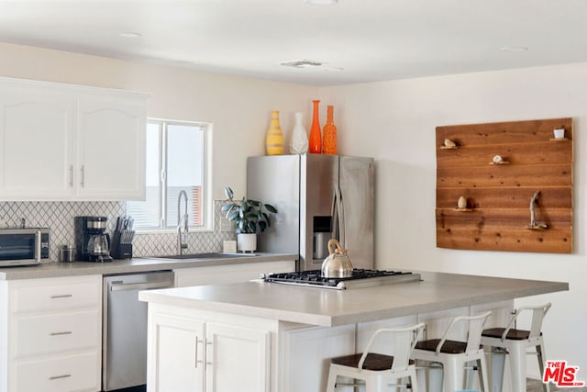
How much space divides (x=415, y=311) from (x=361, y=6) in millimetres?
1684

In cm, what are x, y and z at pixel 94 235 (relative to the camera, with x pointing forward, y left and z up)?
(587, 140, -28)

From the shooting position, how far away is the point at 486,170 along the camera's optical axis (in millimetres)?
6668

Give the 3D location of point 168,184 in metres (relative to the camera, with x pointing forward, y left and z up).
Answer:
(6.77, 1.01, 0.10)

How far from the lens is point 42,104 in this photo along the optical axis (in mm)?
5449

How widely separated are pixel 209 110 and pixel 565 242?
9.82ft

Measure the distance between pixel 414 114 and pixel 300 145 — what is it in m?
1.01

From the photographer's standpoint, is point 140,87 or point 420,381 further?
point 140,87

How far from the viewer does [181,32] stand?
5195 mm

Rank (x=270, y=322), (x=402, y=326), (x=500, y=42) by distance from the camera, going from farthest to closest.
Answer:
(x=500, y=42), (x=402, y=326), (x=270, y=322)

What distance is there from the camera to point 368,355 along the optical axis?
3.98 m

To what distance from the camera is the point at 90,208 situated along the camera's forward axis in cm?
605

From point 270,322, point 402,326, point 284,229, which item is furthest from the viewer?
point 284,229

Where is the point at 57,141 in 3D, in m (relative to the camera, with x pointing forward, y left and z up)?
(5.53, 1.56, 0.36)

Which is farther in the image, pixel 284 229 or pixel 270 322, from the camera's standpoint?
pixel 284 229

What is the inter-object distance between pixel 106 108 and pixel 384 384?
306cm

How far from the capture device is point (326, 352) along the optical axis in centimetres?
388

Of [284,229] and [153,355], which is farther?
[284,229]

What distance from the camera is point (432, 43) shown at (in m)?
5.50

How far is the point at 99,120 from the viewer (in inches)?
227

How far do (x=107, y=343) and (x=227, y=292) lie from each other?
1.64 metres

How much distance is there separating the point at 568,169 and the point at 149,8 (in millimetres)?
3378

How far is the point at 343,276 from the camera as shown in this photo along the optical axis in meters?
4.60
